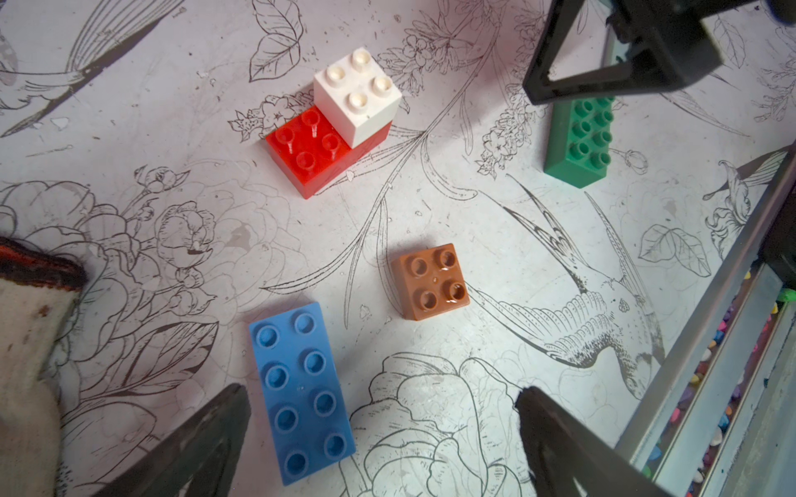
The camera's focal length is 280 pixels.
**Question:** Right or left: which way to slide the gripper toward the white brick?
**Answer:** left

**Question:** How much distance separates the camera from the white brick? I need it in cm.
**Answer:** 13.7 cm

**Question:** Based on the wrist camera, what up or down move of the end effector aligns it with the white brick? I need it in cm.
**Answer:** 8.6 cm up

